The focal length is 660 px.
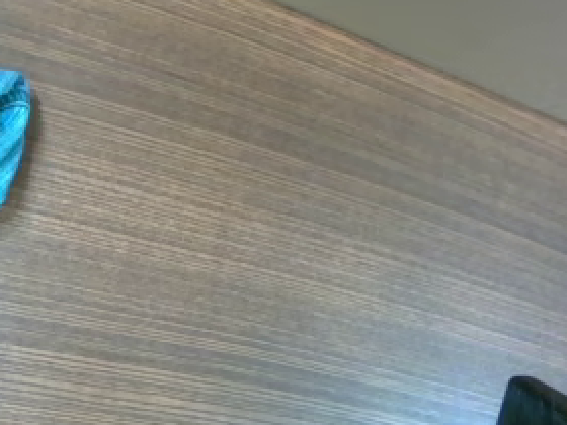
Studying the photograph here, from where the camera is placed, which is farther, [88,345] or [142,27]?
[142,27]

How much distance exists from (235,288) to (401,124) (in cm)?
16.4

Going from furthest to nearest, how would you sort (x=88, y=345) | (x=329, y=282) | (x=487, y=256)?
1. (x=487, y=256)
2. (x=329, y=282)
3. (x=88, y=345)

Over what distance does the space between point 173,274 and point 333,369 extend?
0.110 meters

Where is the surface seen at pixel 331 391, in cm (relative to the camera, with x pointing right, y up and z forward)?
(2.5, -10.2, 39.1)

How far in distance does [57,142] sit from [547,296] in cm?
34.0

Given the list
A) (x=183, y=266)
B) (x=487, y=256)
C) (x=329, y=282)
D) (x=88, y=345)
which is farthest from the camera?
(x=487, y=256)

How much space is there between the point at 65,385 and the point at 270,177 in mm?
167

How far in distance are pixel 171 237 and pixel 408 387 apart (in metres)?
0.171

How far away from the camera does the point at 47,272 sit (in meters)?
0.331

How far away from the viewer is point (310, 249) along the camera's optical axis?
1.321ft

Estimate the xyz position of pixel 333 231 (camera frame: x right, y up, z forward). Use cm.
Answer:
(2.8, -1.1, 41.2)

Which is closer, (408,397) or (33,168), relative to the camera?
(33,168)

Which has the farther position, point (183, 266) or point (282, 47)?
point (282, 47)

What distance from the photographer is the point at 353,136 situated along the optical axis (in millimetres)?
432

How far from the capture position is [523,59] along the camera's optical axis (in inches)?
17.34

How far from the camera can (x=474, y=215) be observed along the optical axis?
46.3 cm

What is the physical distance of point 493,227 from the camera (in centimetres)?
46.8

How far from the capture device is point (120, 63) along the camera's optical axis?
0.370 m

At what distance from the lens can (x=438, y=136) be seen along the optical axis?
463 mm

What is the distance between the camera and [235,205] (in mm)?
386

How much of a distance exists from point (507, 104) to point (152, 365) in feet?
1.035

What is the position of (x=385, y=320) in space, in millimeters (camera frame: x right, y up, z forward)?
(60, -65, 416)
